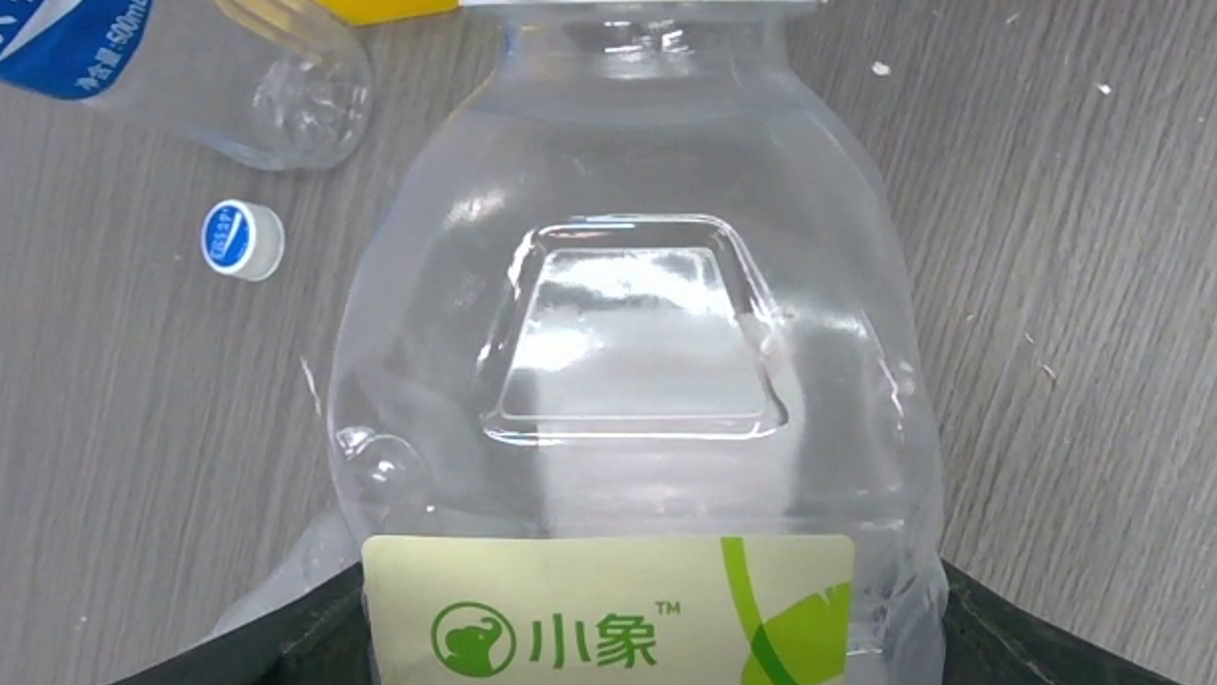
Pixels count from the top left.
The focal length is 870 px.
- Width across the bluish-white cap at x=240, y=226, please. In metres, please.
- 0.033 m.
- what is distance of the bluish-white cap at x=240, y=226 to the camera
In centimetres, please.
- 33.6 cm.
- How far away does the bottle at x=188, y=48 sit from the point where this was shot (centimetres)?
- 25.5 cm.
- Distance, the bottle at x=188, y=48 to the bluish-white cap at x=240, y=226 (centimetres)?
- 9.1 cm.
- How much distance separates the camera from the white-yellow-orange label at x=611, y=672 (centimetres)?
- 9.2 cm.
